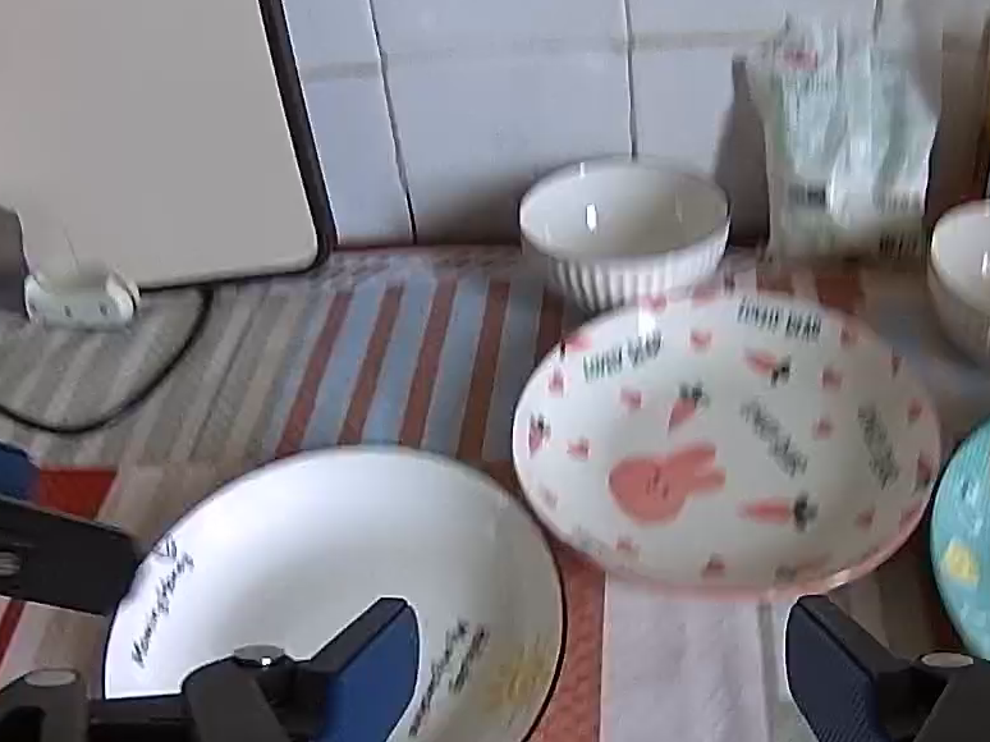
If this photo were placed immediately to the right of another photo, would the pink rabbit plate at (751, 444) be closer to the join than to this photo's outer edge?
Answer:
No
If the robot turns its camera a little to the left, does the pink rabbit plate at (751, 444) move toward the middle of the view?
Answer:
No
